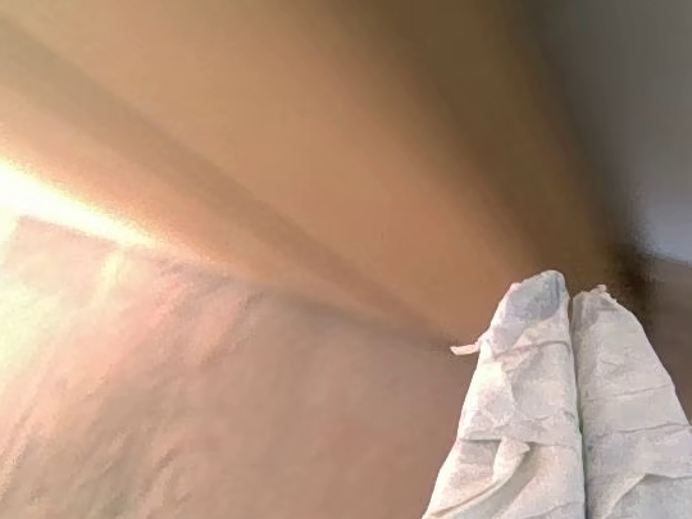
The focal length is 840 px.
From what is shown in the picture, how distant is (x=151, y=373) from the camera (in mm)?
839

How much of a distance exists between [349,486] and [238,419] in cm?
12.7

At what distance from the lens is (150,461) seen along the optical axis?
32.04 inches

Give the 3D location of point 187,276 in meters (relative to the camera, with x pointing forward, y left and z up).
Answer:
(0.855, 0.150, -0.018)

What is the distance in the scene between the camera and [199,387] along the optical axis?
81.2 cm

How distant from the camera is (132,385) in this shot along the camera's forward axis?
2.777 ft

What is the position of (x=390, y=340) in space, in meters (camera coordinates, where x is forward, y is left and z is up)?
(0.751, -0.041, -0.073)

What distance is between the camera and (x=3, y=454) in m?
0.89

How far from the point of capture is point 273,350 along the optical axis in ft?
2.59

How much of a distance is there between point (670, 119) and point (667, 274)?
27.5 centimetres

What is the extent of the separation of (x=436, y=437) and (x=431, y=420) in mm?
15

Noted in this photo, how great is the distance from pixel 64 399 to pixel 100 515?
0.13 metres

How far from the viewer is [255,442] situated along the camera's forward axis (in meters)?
0.77

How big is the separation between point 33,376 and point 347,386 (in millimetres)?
349

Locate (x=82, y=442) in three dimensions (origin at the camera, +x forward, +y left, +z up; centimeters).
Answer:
(85.5, 25.3, -18.1)

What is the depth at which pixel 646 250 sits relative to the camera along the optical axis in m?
0.64

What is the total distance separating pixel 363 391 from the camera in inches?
29.26

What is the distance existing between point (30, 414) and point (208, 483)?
0.738 ft
